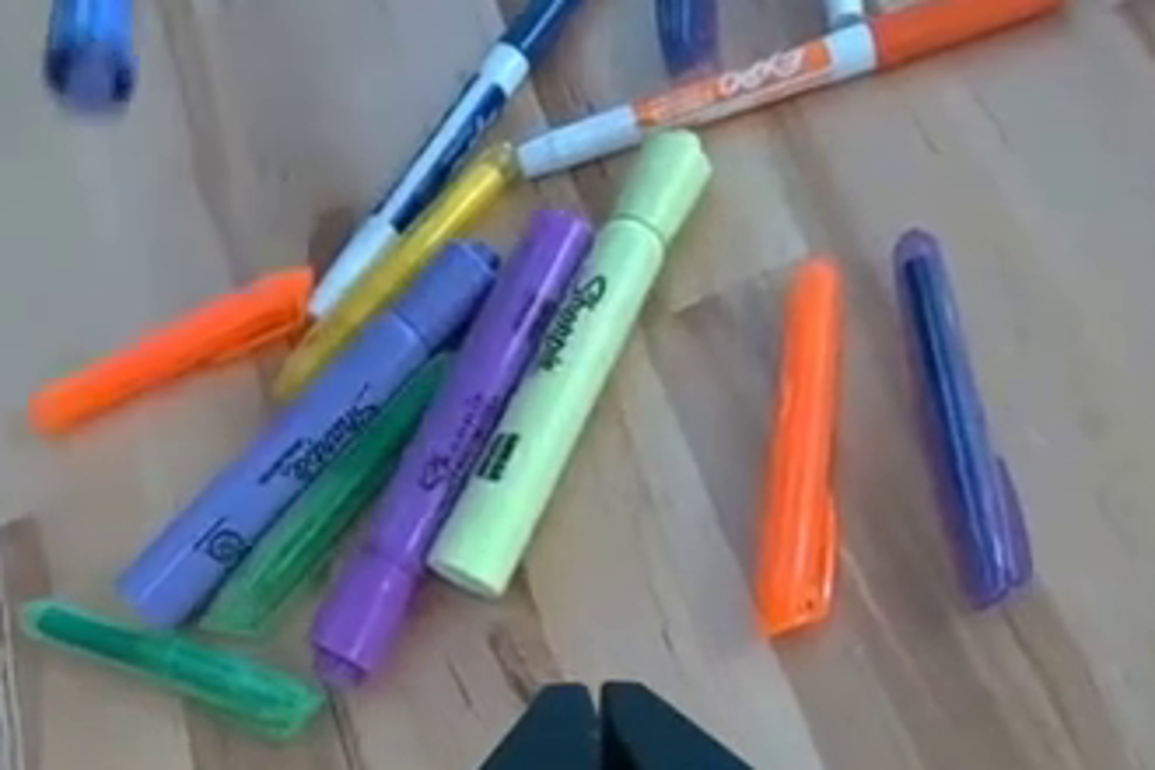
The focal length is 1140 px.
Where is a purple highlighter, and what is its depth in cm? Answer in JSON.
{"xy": [362, 614], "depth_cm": 25.0}
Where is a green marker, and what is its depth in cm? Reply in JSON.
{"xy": [232, 684], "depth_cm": 25.7}
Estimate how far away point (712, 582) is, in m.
0.24
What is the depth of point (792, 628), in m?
0.23
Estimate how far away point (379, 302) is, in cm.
28.8
